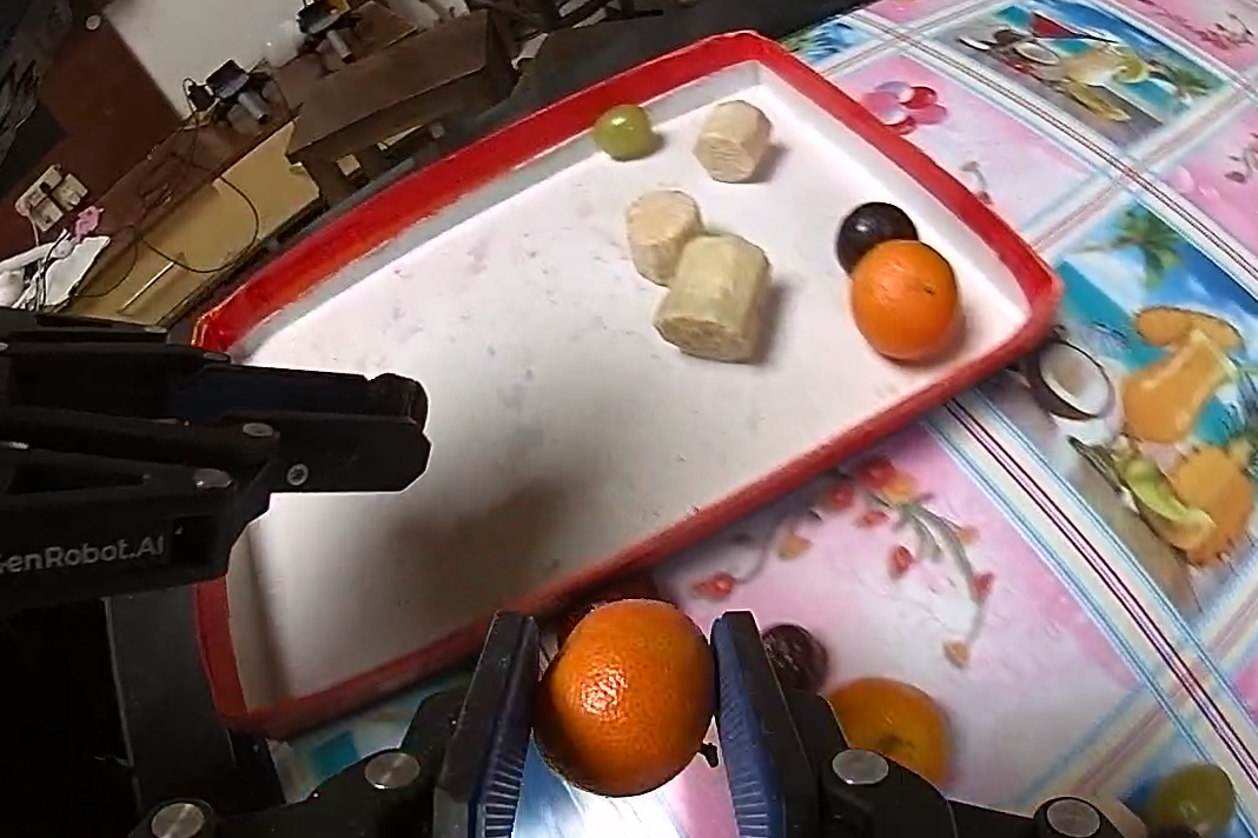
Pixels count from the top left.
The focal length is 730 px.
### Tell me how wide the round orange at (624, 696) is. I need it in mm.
26 mm.

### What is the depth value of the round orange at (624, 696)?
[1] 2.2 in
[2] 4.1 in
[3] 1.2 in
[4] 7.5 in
[2]

